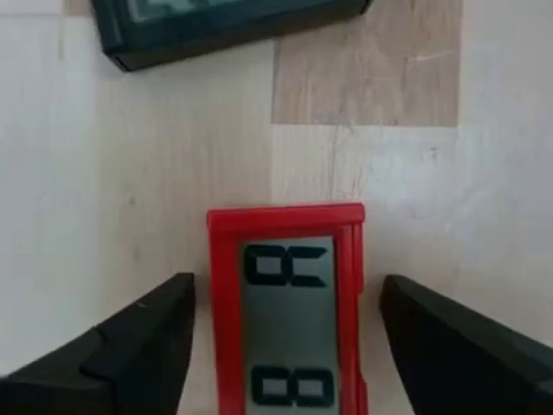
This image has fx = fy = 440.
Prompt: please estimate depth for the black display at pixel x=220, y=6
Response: 3.8 inches

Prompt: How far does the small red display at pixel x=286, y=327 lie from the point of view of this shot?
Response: 3.8 inches

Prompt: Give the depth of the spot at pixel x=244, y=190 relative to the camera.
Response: 4.3 inches

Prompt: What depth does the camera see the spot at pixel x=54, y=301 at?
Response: 4.3 inches

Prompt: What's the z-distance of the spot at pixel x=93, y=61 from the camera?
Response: 4.2 inches

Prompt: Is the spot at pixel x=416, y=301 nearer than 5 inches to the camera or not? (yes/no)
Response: Yes

